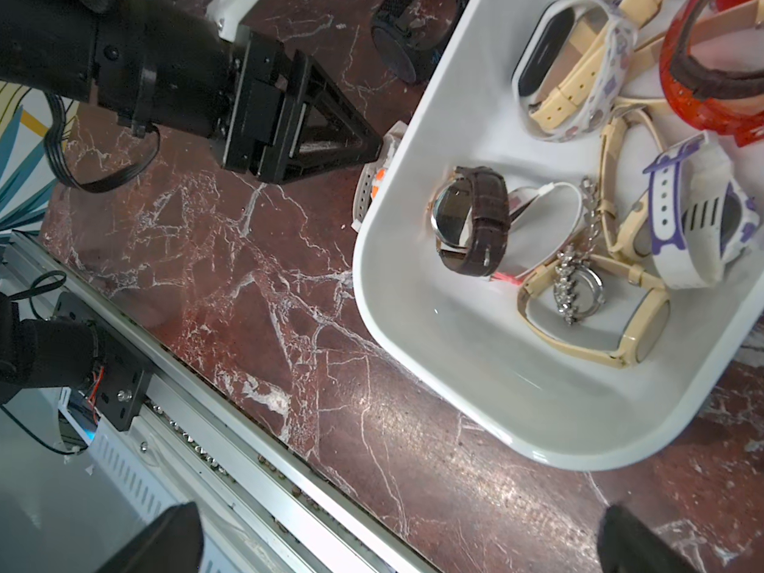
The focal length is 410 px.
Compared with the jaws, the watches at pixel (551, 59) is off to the right.
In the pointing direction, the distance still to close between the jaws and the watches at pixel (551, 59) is 197 millimetres.
